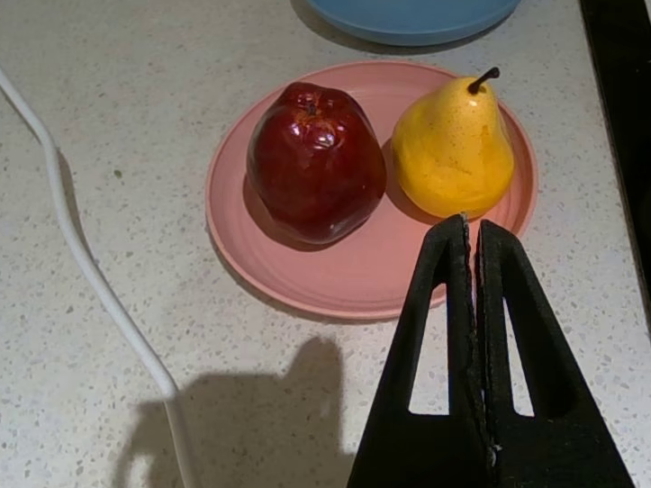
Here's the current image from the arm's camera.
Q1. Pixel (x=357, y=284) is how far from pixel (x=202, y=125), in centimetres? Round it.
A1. around 17 centimeters

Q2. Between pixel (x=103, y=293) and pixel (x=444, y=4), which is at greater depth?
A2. pixel (x=444, y=4)

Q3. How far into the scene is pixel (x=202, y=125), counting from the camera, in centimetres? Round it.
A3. around 43 centimeters

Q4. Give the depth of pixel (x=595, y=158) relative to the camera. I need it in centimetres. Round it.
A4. around 36 centimeters

